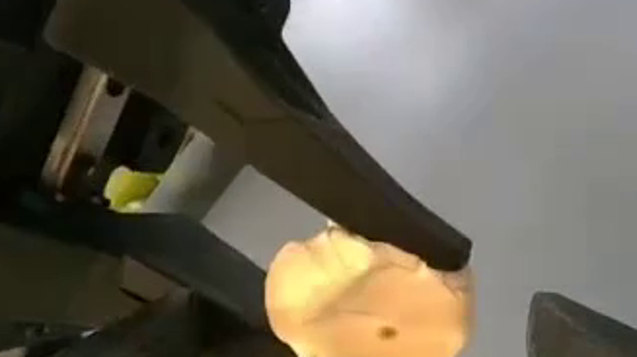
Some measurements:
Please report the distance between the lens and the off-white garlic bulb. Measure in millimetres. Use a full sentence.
In camera coordinates, the off-white garlic bulb has a depth of 92 millimeters.
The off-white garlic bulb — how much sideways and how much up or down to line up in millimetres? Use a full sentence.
Before approaching the off-white garlic bulb, the arm must first move 2 millimeters left and 10 millimeters up.
